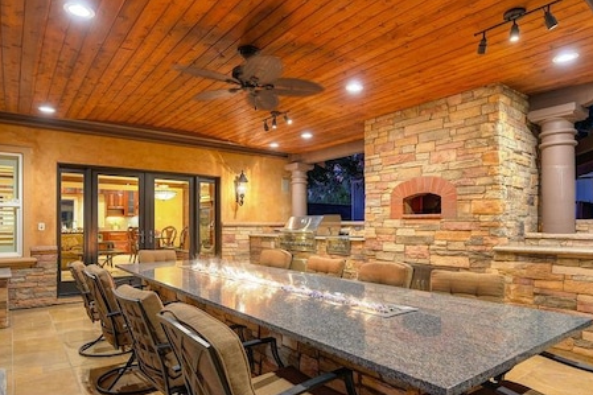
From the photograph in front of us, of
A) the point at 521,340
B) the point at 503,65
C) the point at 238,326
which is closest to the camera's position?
the point at 521,340

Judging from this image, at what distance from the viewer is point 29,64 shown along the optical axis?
12.8 ft

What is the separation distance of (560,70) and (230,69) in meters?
3.39

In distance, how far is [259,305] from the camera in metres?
2.27

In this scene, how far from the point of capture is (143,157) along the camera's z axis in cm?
679

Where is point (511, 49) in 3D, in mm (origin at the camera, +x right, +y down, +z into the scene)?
(1952, -1331, 3707)

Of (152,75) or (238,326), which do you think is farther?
(152,75)

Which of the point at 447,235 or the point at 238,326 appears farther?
the point at 447,235

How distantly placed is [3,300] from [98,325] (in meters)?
1.16

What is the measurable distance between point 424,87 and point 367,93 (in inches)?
25.5

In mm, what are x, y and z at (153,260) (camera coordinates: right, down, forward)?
(-1869, 838, 5109)

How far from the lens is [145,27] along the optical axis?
3236 mm

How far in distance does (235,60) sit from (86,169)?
3.86 metres

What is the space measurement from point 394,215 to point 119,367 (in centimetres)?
387

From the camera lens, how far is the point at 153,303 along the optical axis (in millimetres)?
1973

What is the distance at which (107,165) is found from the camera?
6.45 metres

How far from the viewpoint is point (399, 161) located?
5.57 metres

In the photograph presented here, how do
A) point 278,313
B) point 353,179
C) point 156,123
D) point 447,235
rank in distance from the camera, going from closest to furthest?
1. point 278,313
2. point 447,235
3. point 156,123
4. point 353,179

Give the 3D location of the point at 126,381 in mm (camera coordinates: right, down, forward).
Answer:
(-1392, 1502, 3119)

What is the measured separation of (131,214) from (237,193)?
2.02 m

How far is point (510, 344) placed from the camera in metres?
1.58

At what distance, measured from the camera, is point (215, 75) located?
321 cm

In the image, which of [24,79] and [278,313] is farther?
[24,79]
